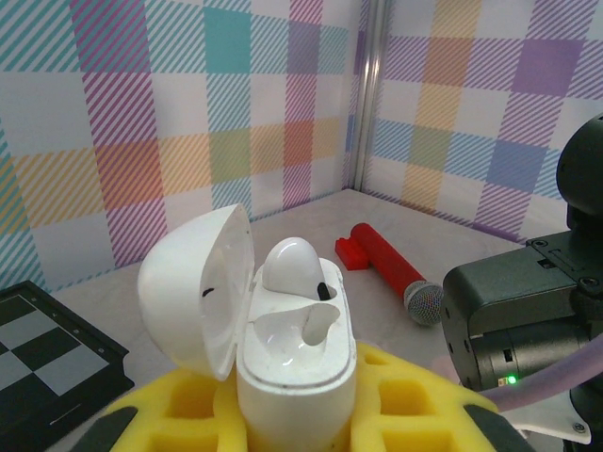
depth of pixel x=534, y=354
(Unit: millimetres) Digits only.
171

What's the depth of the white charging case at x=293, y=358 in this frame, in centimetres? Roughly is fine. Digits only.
6

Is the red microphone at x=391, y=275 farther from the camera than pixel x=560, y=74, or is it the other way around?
pixel x=560, y=74

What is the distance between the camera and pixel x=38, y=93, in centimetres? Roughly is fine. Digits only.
41

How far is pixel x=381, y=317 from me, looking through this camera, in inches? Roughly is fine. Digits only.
18

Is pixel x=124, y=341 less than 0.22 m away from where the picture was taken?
no

